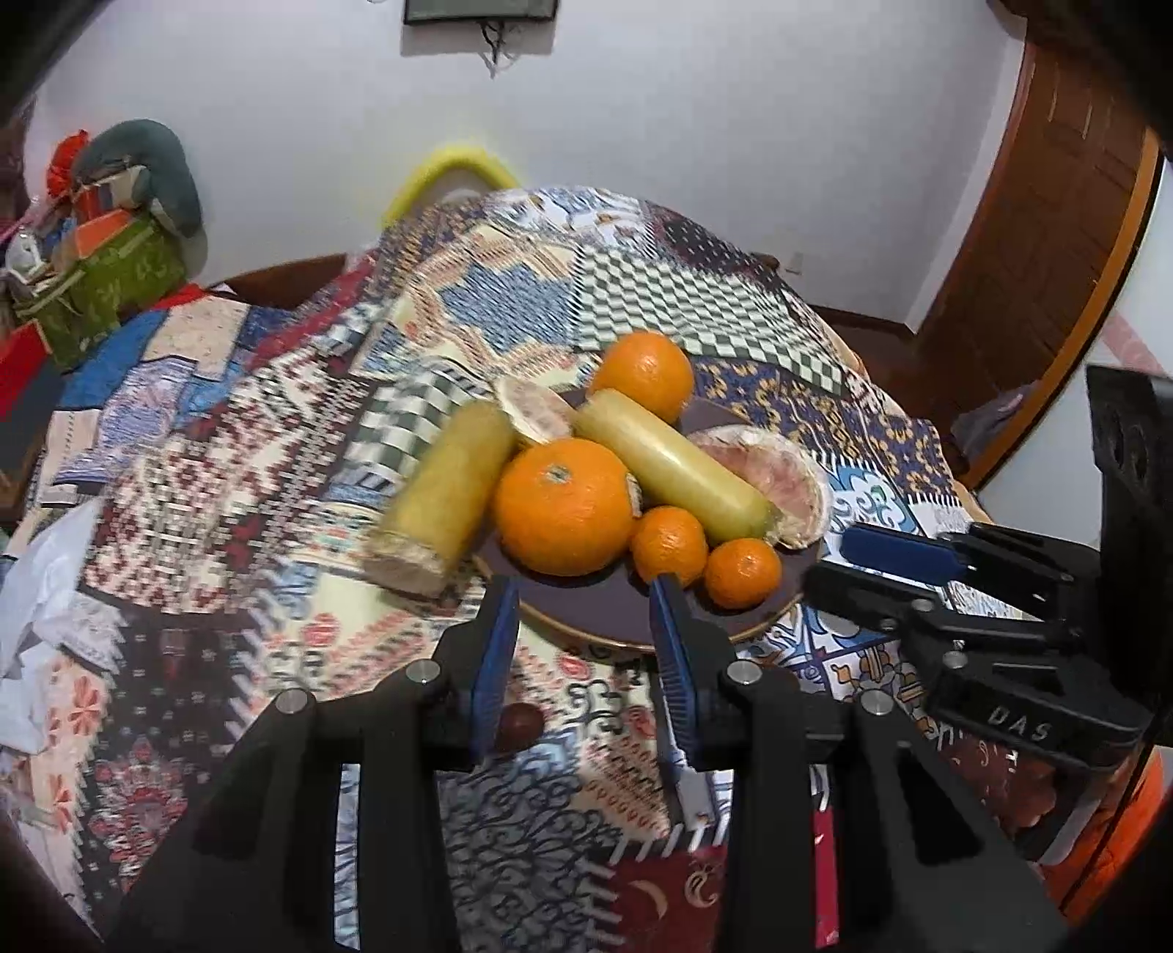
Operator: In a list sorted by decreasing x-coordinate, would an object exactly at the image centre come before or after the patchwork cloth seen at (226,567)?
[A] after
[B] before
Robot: [B] before
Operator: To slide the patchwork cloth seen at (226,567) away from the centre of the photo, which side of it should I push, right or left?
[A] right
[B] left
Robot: [A] right
